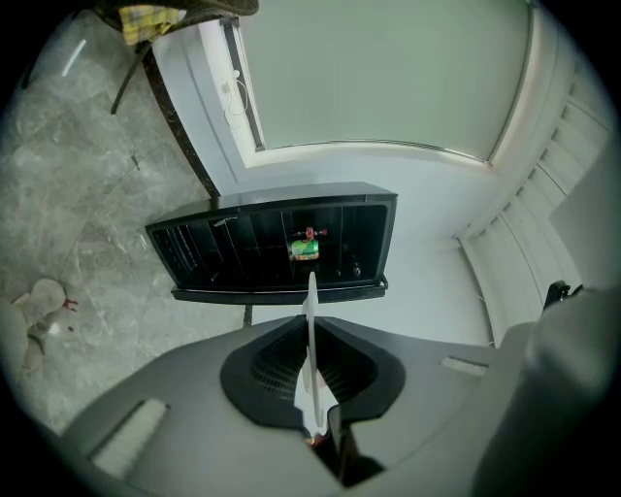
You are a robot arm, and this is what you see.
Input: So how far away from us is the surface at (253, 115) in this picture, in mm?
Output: About 738 millimeters.
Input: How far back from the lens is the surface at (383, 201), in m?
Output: 0.410 meters, roughly.
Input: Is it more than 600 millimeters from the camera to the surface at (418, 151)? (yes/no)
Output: Yes.
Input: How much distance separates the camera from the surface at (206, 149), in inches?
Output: The surface at (206, 149) sits about 26.7 inches away.
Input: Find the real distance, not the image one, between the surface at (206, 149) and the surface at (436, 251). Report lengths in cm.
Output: Roughly 236.7 centimeters.
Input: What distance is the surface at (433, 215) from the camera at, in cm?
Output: It's about 117.2 centimeters away.
